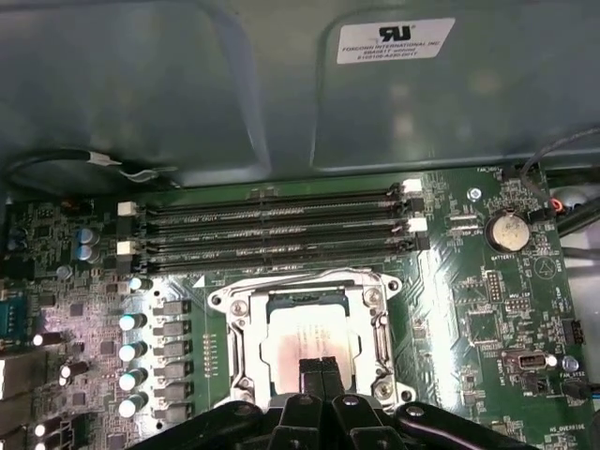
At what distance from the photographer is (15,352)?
0.18 metres

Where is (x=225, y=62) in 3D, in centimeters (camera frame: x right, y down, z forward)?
(-2.1, -4.8, 10.8)

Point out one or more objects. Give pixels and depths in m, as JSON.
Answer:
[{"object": "metal cpu cover", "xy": [237, 327], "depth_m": 0.192}]

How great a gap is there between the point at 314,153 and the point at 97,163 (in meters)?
0.10

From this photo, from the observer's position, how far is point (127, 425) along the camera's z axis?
0.611ft

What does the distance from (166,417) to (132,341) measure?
0.04 meters

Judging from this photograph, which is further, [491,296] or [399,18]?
[491,296]

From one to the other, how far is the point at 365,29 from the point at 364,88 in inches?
1.15

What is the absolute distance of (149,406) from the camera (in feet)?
0.62

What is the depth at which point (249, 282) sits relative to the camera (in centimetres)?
19.7

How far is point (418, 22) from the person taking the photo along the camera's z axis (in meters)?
0.10

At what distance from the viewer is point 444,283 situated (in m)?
0.20

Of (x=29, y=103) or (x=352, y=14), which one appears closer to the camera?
(x=352, y=14)

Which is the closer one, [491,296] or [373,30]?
[373,30]

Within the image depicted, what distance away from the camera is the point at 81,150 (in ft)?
0.52

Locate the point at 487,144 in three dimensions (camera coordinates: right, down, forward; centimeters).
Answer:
(9.6, -4.3, 18.7)

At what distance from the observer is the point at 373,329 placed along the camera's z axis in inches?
7.46

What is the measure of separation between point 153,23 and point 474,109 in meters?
0.12
